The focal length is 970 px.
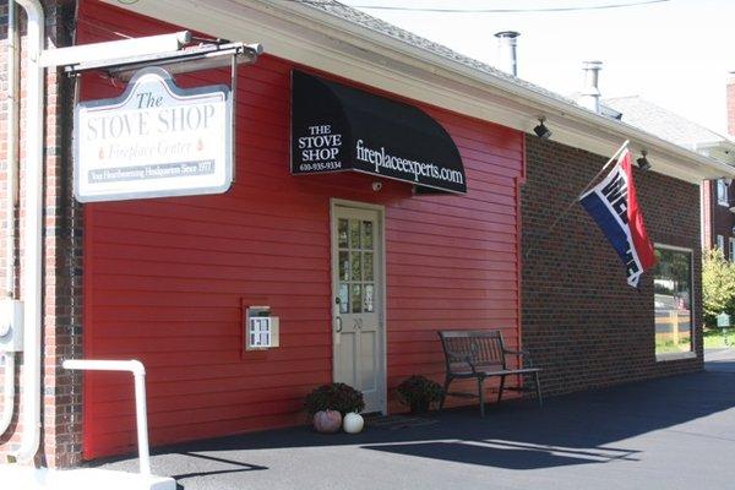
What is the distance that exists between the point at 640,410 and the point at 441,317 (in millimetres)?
2655

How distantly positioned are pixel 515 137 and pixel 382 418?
4.82 metres

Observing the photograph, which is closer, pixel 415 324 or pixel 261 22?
pixel 261 22

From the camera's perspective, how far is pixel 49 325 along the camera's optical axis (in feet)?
24.1

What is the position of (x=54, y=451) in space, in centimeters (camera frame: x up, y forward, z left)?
(-153, 723, 233)

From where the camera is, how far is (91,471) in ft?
23.2

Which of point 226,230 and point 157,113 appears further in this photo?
point 226,230

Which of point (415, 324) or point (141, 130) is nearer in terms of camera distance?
point (141, 130)

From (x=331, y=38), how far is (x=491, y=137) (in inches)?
151

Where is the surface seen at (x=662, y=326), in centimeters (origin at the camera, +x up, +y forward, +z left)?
(-146, 1744, -528)

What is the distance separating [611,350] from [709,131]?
22.2 metres

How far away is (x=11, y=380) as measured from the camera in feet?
24.4

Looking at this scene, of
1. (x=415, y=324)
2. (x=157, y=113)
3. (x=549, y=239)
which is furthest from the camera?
(x=549, y=239)

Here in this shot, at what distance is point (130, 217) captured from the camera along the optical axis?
802 centimetres

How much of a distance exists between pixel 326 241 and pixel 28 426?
3.81 metres

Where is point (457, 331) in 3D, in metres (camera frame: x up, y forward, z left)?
(-1.05, 11.78, -1.09)

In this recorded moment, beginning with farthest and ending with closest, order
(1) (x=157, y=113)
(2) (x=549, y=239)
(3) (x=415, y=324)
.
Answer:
(2) (x=549, y=239) > (3) (x=415, y=324) > (1) (x=157, y=113)

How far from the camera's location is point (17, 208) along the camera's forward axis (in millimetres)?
7559

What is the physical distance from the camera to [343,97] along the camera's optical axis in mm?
9492

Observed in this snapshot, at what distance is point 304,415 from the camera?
971cm

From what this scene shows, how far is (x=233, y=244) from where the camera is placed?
29.5 ft

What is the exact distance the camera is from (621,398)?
13273mm

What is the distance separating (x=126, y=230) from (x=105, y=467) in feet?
6.24
